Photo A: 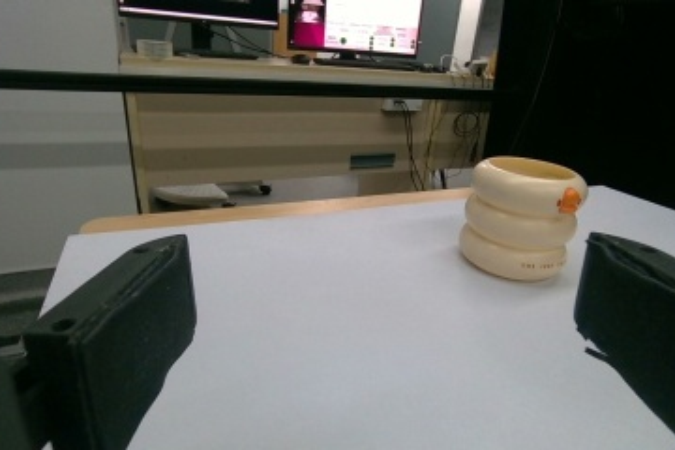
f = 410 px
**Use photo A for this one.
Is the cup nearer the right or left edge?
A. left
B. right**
B

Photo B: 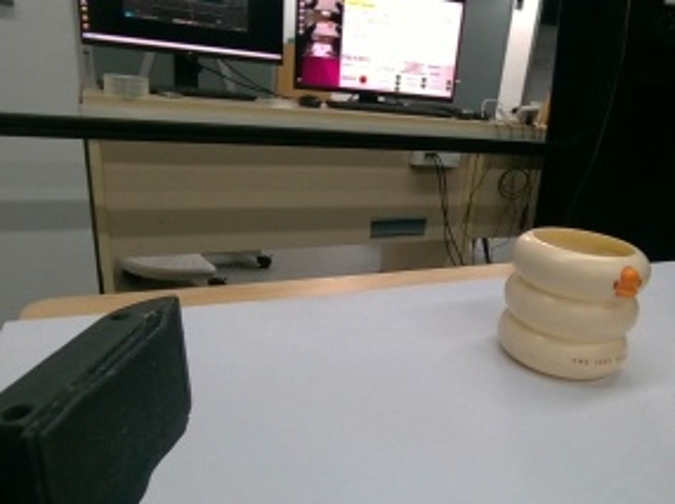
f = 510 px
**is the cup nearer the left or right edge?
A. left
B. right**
B

